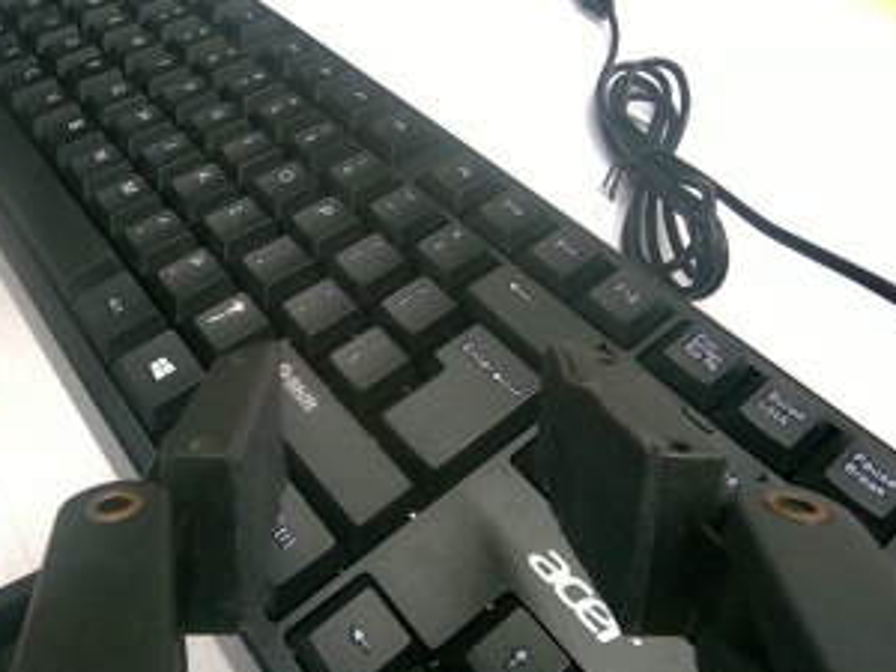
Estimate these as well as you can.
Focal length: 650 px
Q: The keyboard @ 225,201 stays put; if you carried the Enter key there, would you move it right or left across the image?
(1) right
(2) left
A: 2
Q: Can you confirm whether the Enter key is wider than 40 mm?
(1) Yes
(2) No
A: 2
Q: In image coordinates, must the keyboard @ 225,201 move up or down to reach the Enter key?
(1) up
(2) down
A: 2
